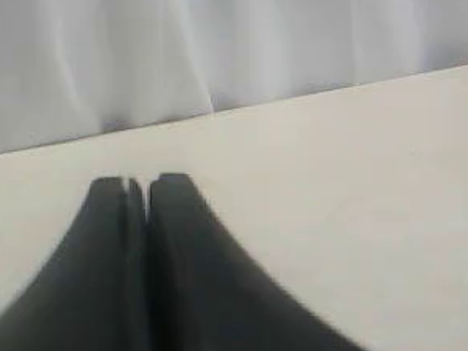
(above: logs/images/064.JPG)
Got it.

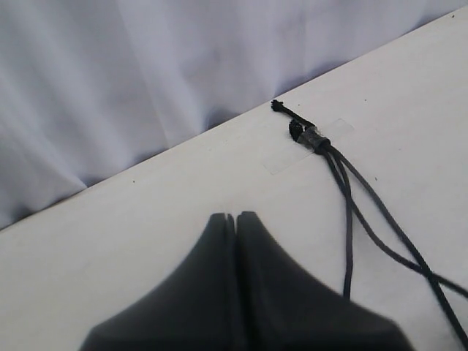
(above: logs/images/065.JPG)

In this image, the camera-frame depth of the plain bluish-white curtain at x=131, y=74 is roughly 17.4 in.
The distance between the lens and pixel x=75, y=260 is 17.5 in.
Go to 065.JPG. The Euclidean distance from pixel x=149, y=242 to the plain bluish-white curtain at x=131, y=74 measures 8.2 in.
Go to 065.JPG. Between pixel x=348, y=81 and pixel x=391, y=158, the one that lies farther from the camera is pixel x=348, y=81.
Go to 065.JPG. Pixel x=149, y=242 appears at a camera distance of 17.6 in.
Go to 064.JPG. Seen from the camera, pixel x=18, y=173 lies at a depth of 26.0 in.
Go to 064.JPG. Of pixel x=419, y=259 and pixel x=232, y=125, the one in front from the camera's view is pixel x=419, y=259.
